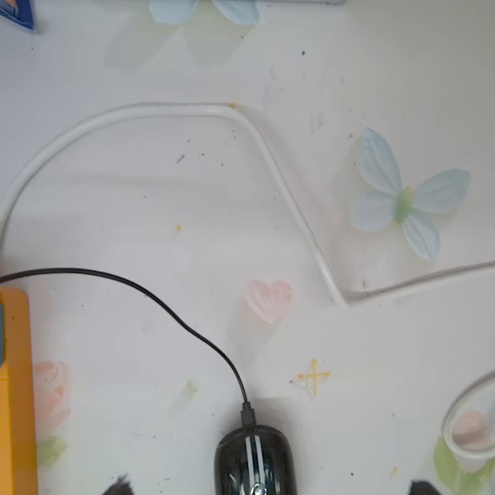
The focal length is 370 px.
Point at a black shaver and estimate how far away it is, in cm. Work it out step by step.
Position in the image: (255, 487)
Edge pixels: (216, 491), (295, 481)
Size in the image = √((295 − 216)² + (491 − 481)²) = 80 px
Real size ≈ 5.5 cm
Distance = focal length × real size ÷ size in the image = 370 × 5.5 ÷ 80 = 25.4 cm
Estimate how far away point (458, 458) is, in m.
0.305
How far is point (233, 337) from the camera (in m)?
0.283
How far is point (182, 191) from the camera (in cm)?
28.6
